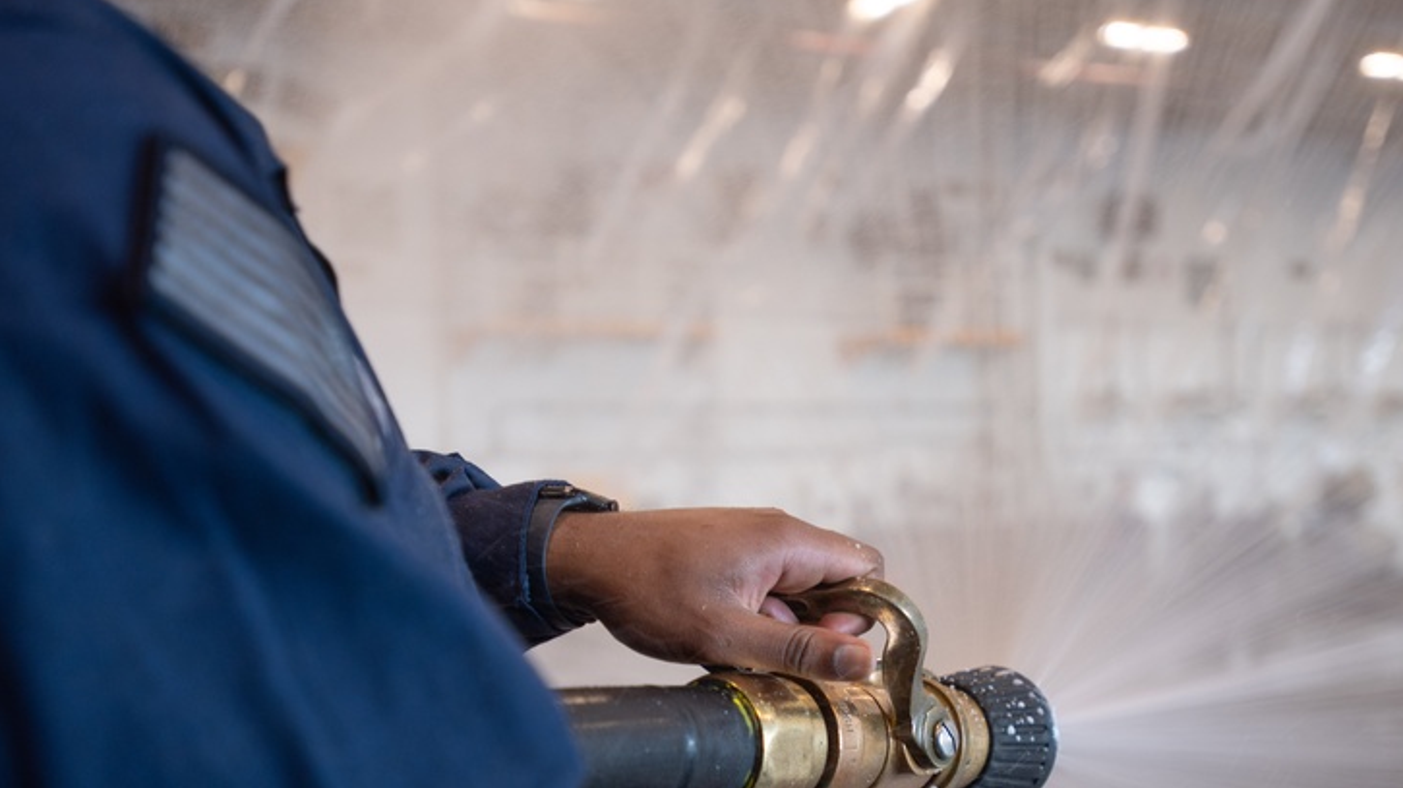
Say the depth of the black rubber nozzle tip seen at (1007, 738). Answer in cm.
84.5 cm
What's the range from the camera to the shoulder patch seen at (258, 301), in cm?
53.1 cm
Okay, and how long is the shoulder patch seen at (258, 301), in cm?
10.0 cm
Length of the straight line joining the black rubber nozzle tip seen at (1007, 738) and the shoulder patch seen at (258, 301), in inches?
16.4 in
